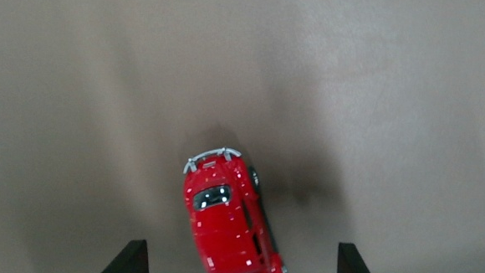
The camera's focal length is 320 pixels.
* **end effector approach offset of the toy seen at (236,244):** 17mm.
